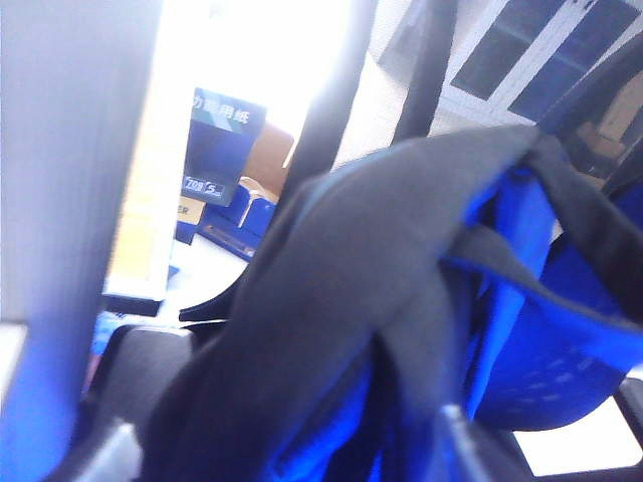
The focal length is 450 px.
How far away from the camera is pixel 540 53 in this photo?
2434 mm

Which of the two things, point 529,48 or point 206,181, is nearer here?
point 206,181

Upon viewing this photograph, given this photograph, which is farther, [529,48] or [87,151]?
[529,48]

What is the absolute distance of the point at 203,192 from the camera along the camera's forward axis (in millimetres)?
890

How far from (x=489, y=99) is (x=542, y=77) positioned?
287 mm

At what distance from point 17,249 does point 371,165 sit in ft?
0.425

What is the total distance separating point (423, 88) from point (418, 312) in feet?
1.166

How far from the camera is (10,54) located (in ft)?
0.365

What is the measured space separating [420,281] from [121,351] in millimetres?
239

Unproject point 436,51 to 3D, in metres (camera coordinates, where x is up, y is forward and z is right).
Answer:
(0.170, 0.409, 0.095)

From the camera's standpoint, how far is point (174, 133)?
0.362m

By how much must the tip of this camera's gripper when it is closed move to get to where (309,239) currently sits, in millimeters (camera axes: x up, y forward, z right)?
(39, 27, 4)

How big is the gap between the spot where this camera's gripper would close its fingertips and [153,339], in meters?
0.234

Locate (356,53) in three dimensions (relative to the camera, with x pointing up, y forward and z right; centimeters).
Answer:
(13.9, 33.7, 1.9)

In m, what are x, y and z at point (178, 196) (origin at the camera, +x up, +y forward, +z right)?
(0.033, 0.325, -0.108)

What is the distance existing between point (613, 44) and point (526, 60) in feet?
1.469

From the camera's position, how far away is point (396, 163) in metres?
0.144

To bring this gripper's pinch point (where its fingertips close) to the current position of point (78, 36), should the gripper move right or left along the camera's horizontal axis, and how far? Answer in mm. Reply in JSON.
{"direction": "left", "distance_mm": 52}

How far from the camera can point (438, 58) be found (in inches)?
16.25

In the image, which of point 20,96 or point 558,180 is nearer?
point 20,96

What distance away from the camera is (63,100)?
12.4 centimetres

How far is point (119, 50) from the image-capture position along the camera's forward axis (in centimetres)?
11.7

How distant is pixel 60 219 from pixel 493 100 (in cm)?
280.2

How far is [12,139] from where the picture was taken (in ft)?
0.427

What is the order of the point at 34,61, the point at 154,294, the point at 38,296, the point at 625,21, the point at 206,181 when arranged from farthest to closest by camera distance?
the point at 625,21 > the point at 206,181 > the point at 154,294 > the point at 38,296 > the point at 34,61

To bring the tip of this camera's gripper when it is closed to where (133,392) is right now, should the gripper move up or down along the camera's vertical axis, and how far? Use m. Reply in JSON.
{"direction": "down", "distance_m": 0.051}

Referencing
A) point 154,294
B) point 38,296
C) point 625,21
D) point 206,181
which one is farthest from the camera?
point 625,21
